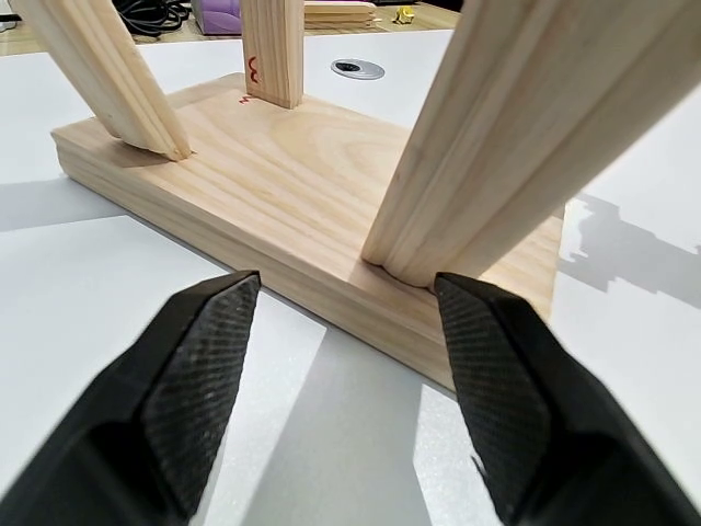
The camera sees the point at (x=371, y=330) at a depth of 0.13 metres.
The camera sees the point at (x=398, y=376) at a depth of 0.13 metres.
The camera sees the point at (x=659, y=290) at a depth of 0.19 metres.
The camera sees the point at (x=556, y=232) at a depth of 0.16 metres.
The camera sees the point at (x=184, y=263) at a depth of 0.16 metres.
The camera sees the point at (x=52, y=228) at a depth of 0.16 metres.
